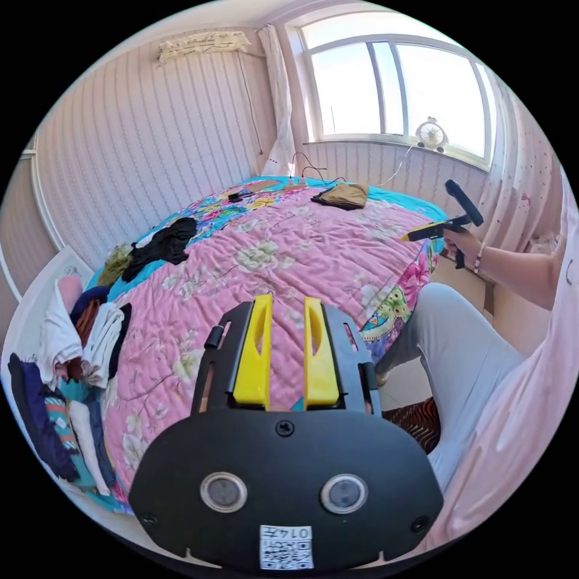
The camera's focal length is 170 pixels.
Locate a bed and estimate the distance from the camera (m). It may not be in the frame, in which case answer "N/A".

(x=313, y=253), 0.530 m

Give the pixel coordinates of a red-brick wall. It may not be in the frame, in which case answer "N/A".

N/A

